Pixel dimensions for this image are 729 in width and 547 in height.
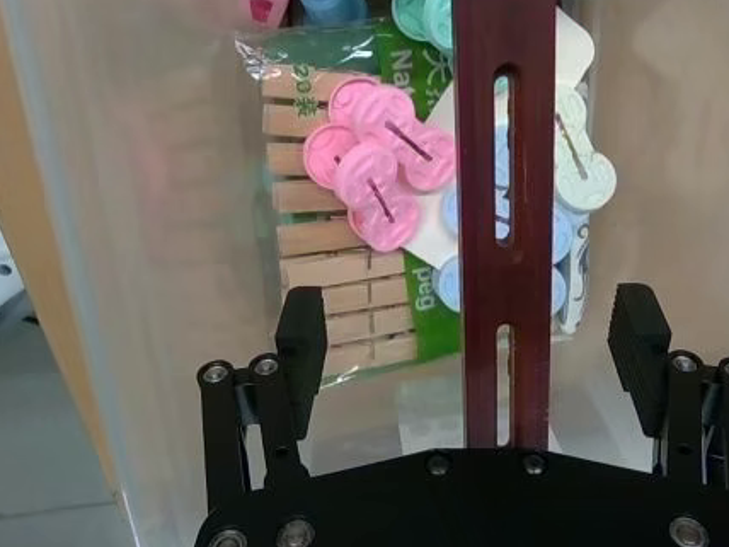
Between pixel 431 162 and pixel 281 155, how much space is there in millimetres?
59

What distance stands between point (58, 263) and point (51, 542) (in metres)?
0.845

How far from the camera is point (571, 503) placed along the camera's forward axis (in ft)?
0.375

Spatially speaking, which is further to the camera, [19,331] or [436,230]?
[19,331]

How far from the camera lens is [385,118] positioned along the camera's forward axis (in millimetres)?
251

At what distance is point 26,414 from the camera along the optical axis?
0.937 m

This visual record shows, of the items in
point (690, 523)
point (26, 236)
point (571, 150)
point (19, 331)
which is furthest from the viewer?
point (19, 331)

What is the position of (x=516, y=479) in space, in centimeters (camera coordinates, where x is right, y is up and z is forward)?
(2.7, -3.7, 11.9)

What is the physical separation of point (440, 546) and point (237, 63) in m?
0.233

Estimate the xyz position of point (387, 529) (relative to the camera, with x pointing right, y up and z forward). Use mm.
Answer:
(4, -42, 113)

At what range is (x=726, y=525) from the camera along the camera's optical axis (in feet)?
0.354

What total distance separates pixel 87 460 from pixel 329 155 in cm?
85.2

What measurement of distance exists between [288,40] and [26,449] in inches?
34.61

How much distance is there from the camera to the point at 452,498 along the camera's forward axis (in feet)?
0.384

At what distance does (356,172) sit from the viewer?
9.88 inches

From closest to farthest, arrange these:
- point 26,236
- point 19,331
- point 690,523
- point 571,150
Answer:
point 690,523 → point 571,150 → point 26,236 → point 19,331

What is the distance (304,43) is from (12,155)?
5.79 inches

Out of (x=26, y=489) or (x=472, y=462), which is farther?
(x=26, y=489)

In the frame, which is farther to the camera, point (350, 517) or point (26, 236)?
point (26, 236)

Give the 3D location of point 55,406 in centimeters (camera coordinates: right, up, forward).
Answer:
(-40.8, -17.5, 93.2)

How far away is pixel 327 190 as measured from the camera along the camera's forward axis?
264 mm

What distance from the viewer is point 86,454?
0.960 metres

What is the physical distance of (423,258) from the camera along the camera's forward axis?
272 millimetres
